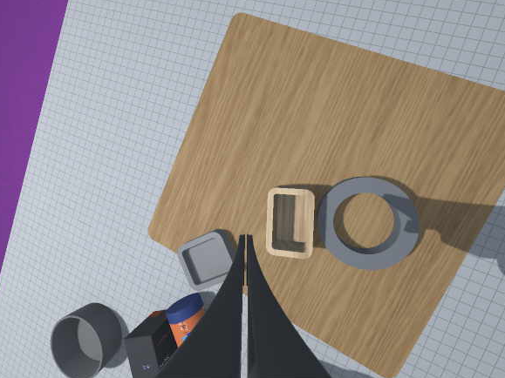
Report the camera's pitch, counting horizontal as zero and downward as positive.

76°.

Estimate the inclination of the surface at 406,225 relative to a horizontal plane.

0°.

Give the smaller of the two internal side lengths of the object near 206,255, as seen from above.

6 cm.

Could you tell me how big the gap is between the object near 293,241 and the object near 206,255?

6 cm.

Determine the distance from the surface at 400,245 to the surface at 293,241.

13 cm.

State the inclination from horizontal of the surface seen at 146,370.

0°.

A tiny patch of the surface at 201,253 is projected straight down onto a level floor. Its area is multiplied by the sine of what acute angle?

90°.

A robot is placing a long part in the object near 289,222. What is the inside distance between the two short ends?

7 cm.

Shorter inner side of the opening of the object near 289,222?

4 cm.

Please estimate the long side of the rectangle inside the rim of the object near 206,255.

6 cm.

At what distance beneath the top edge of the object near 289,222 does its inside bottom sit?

4 cm.

